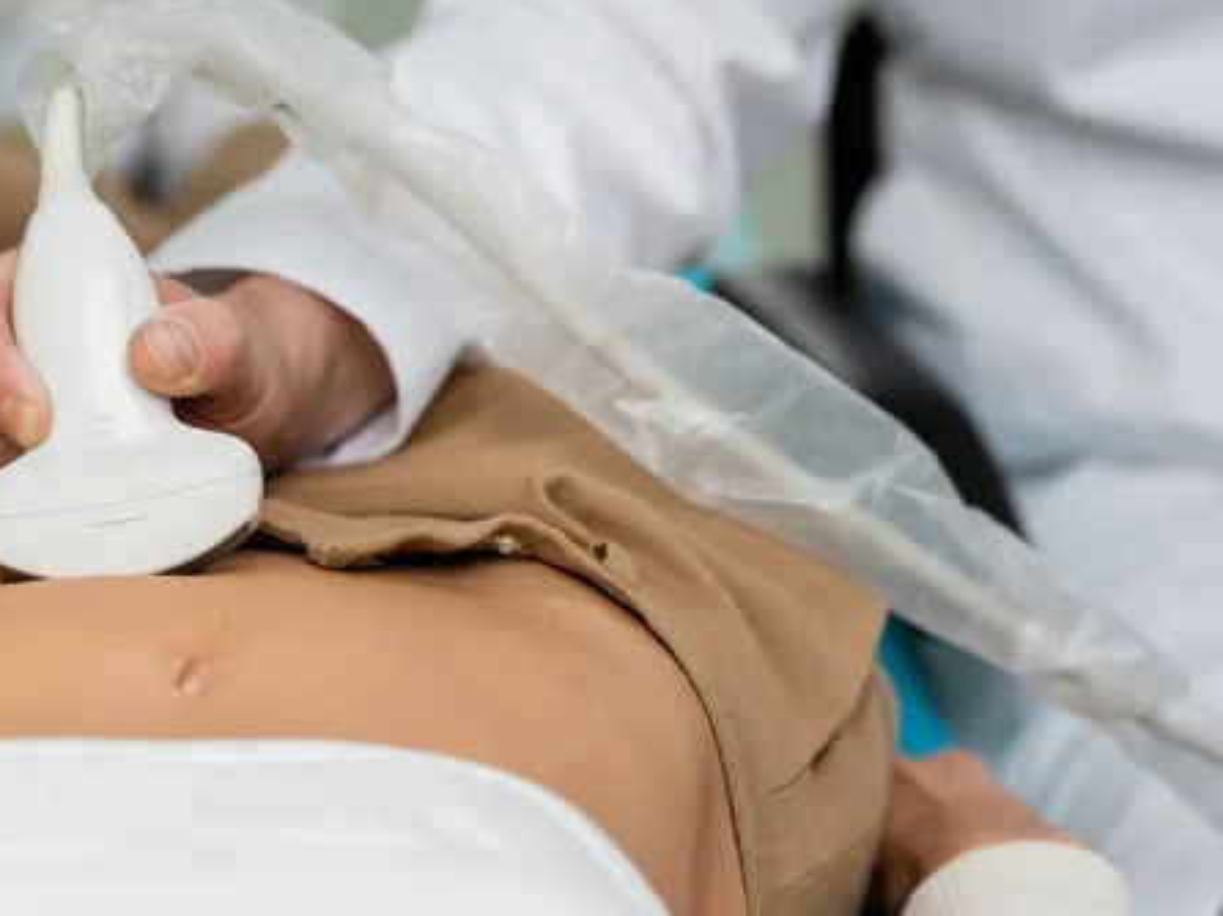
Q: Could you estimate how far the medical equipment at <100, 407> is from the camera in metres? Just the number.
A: 0.741
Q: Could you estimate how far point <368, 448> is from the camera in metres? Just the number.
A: 0.879
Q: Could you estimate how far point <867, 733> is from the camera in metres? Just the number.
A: 0.822
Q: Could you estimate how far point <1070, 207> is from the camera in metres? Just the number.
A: 1.010
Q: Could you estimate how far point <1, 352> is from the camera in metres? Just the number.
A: 0.767
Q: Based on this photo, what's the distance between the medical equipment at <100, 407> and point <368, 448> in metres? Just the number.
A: 0.151
